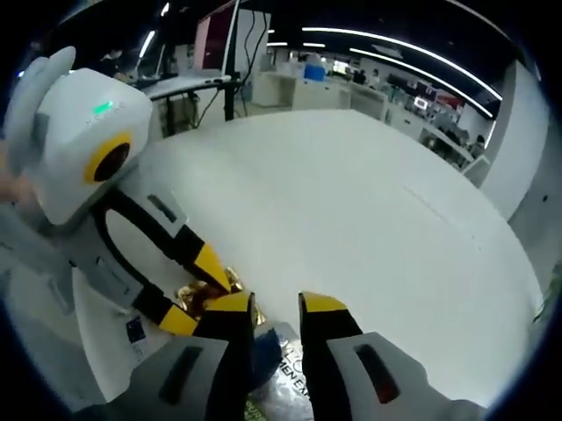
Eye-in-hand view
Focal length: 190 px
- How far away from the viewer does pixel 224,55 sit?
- I'd say 32.7 centimetres.
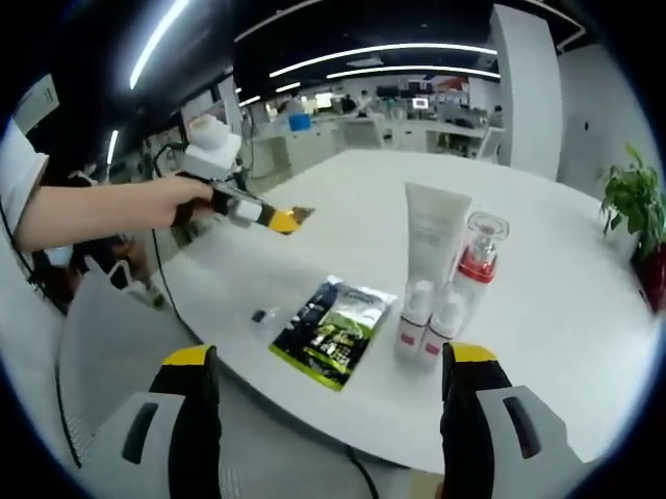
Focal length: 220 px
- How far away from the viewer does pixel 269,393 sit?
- I'd say 22.1 centimetres.
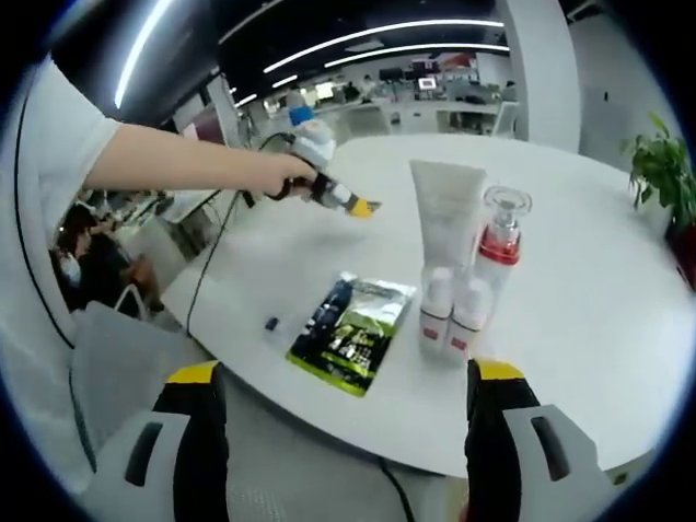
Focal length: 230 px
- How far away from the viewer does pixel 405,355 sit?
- I'd say 24.2 centimetres.
